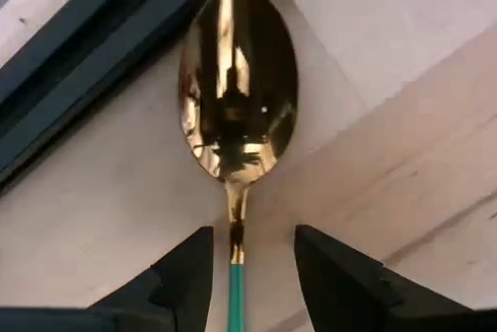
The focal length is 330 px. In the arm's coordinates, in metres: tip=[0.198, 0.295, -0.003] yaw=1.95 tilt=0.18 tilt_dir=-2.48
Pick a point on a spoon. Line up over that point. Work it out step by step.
Spoon: at (236, 91)
Going straight down, the gripper lands at: (256, 243)
Error right in the image ≈ -0.006 m
Error up in the image ≈ 0.048 m
Image right, in the arm's axes = (cos(yaw), sin(yaw)) = (cos(1.95), sin(1.95)) = (-0.370, 0.929)
Image up, in the arm's axes = (-sin(yaw), cos(yaw)) = (-0.929, -0.370)
Move = error right * image right + error up * image up = -0.006 * (-0.370, 0.929) + 0.048 * (-0.929, -0.370) = (-0.042, -0.023) m
Goal = tip + move = (0.198, 0.295) + (-0.042, -0.023) = (0.156, 0.272) m
Length of the move = sqrt((-0.042)^2 + (-0.023)^2) = 0.048 m
Lined up to begin with (within 0.02 m)? 0.048 >= 0.02, so no
